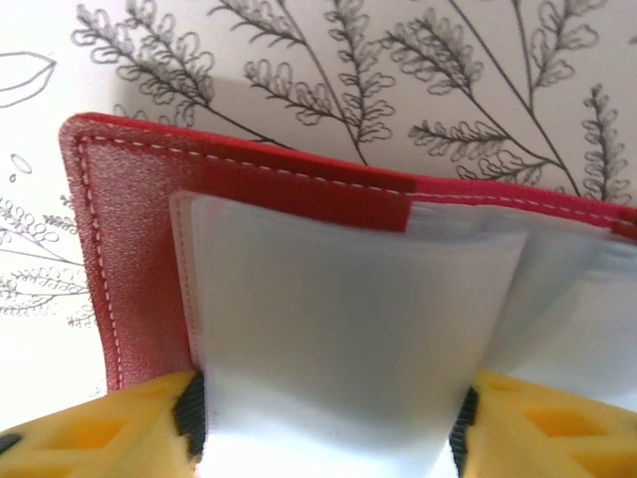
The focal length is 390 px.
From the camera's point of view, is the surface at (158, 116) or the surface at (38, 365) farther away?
surface at (38, 365)
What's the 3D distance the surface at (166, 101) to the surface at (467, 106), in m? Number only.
0.054
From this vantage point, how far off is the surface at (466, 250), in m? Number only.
0.073
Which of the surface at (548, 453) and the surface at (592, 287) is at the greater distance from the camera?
surface at (592, 287)
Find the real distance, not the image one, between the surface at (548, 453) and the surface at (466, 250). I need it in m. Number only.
0.034
